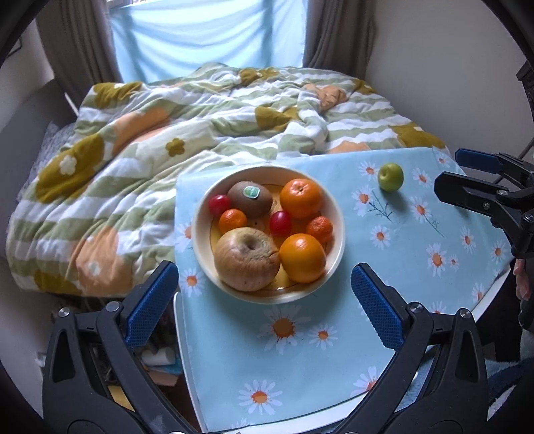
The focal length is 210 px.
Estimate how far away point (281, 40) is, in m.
1.114
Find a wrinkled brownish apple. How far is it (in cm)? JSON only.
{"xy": [245, 255], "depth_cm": 19.6}
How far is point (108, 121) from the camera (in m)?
0.640
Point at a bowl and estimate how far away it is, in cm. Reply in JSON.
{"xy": [282, 289], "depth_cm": 23.1}
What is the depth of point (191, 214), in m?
0.304
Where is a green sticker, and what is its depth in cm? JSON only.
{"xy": [251, 192], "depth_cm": 27.5}
